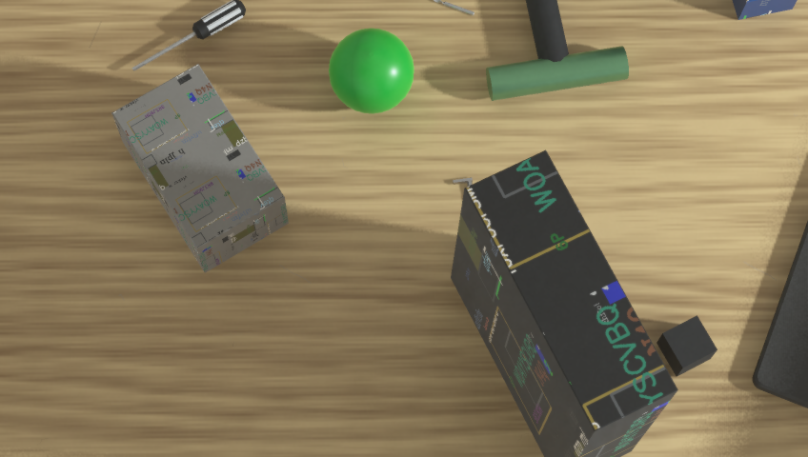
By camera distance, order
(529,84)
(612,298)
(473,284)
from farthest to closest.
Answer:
(529,84) > (473,284) > (612,298)

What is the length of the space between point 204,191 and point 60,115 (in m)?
0.164

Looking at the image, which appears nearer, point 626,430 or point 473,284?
point 626,430

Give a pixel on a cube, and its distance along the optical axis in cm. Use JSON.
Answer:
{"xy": [686, 346], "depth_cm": 134.9}

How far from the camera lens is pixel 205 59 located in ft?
4.738

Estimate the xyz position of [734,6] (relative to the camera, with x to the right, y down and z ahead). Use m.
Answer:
(0.269, -0.181, 1.465)

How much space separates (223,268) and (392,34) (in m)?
0.224

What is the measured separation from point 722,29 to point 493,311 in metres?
0.343

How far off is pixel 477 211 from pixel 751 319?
313mm

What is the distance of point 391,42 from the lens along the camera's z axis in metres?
1.386

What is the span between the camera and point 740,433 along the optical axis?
1360 millimetres

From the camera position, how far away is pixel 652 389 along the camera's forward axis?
1.145 meters

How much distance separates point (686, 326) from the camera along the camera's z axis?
1.354 m

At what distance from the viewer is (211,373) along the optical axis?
136.7cm

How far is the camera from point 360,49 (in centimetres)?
137.8

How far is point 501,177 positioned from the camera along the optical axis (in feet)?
3.892

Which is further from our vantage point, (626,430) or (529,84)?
(529,84)

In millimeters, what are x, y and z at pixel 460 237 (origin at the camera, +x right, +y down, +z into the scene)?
(40, 6, 1276)

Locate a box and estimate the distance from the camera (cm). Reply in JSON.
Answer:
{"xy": [555, 315], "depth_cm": 115.9}
